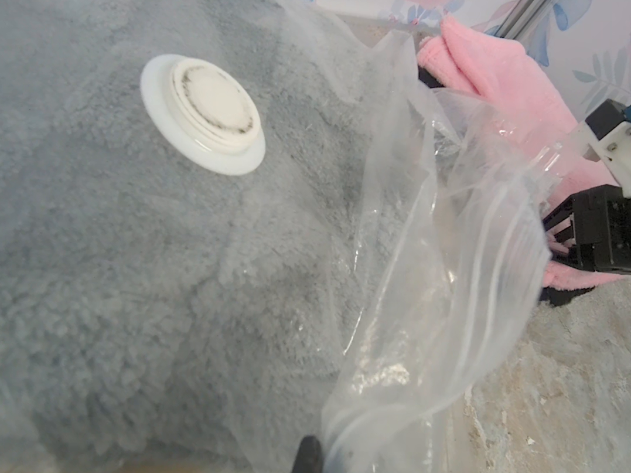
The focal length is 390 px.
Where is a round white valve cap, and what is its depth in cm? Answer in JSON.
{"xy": [204, 113], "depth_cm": 15.7}
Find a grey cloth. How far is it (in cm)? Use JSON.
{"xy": [36, 291], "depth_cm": 10.6}
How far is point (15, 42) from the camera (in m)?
0.149
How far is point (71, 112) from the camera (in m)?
0.142
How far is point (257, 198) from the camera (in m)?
0.157
